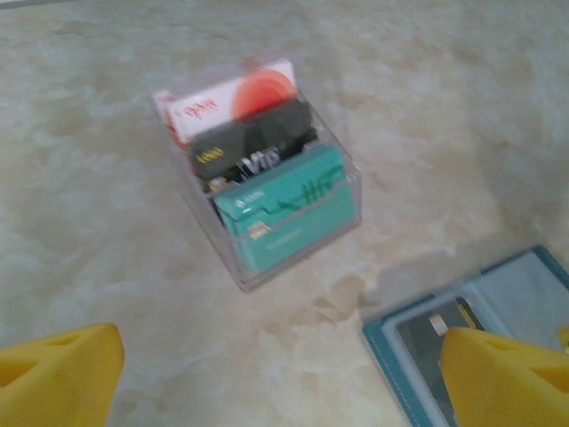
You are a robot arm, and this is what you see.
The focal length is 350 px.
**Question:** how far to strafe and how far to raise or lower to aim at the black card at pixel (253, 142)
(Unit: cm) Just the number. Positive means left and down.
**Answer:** [+1.9, -1.4]

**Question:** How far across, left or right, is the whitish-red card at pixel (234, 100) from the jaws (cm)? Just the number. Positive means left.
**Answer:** +3.1

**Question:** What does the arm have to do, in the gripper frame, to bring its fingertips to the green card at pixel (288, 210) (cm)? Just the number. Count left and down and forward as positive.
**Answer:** [-0.5, +2.6, +14.1]

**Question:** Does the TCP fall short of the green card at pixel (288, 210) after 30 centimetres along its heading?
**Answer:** nope

